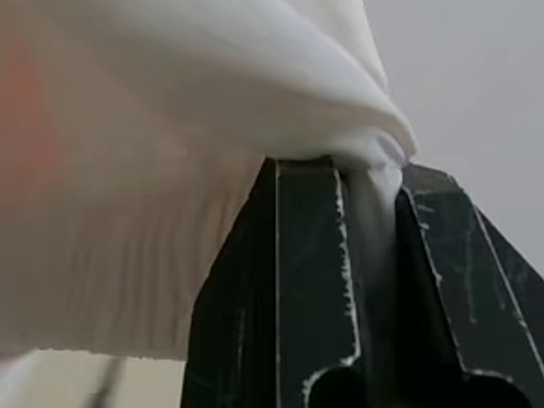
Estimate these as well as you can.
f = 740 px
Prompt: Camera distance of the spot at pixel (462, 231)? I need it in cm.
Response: It's about 7.1 centimeters away.

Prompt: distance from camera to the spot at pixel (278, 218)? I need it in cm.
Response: Approximately 7.1 centimeters.

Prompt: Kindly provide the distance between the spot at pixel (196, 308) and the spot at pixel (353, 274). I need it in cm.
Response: The distance is about 1.5 centimeters.

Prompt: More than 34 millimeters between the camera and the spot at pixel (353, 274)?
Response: Yep.

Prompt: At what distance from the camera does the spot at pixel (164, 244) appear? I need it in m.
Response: It's about 0.104 meters away.

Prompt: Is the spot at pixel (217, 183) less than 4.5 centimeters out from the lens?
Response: Nope.

